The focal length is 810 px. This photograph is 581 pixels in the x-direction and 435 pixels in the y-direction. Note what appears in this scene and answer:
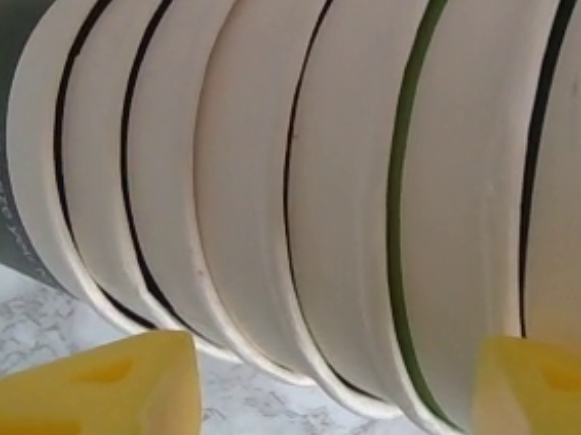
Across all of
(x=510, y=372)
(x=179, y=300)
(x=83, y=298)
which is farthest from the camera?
(x=83, y=298)

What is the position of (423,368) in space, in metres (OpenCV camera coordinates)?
(0.018, 0.020, 0.109)

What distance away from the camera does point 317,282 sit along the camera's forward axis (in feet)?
0.371

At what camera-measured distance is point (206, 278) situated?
0.128 m

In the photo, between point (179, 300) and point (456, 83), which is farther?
point (179, 300)

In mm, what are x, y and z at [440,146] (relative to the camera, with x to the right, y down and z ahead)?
(18, -9, 97)

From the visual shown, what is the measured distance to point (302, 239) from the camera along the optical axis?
4.45 inches

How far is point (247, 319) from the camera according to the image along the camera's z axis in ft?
0.419

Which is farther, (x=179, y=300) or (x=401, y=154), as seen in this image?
(x=179, y=300)

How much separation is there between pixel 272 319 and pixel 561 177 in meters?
0.051

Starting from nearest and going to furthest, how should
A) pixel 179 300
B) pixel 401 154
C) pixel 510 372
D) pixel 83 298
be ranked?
pixel 510 372 < pixel 401 154 < pixel 179 300 < pixel 83 298

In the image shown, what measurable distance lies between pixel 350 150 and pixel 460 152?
1.6 centimetres

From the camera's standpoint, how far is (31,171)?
147 mm

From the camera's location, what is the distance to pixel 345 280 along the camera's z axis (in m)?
0.108

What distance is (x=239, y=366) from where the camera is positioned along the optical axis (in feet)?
1.170

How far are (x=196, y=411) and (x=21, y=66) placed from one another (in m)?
0.082

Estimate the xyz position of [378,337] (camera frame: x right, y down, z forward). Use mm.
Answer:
(12, 16, 108)

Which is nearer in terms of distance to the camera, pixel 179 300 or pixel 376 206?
pixel 376 206

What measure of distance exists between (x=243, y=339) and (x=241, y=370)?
227 mm

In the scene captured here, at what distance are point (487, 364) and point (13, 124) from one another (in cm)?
10.0

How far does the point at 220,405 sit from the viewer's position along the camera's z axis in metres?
0.351

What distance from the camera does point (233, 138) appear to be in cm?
11.8
